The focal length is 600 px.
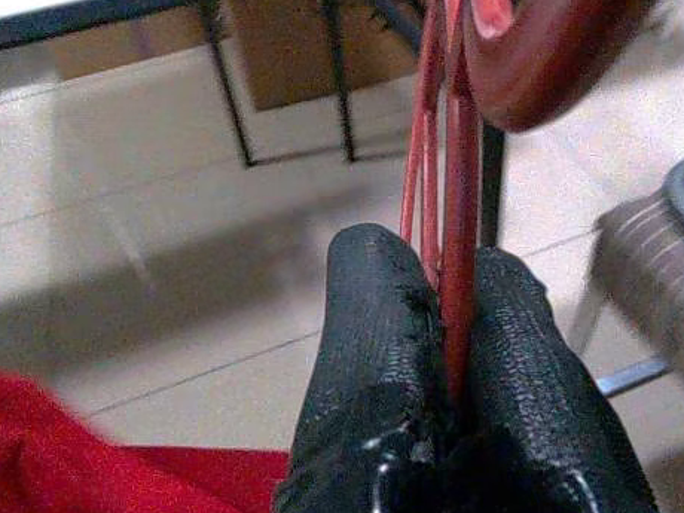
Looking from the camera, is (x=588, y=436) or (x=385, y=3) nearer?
(x=588, y=436)

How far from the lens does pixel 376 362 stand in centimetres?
6.1

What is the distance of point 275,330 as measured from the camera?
41.80 inches

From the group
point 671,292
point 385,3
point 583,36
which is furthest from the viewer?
point 385,3

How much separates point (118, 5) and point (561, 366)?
39.9 centimetres

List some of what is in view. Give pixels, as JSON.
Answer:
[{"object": "red hanger", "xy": [451, 146]}]

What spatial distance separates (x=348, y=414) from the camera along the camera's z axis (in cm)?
5.8

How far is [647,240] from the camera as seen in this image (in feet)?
1.913

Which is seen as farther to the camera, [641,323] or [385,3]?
[385,3]

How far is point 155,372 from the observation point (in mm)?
1037

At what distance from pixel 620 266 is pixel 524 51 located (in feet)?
2.051

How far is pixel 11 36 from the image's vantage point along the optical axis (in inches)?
14.87

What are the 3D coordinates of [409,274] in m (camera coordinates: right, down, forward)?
(0.008, 0.002, 0.072)

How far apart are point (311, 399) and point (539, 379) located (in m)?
0.023

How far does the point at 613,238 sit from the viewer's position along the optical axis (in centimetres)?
61.4

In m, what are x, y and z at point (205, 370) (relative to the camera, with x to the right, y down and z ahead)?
(-0.221, 0.186, 1.025)

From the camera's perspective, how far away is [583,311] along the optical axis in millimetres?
728

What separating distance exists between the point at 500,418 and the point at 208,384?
0.995 m
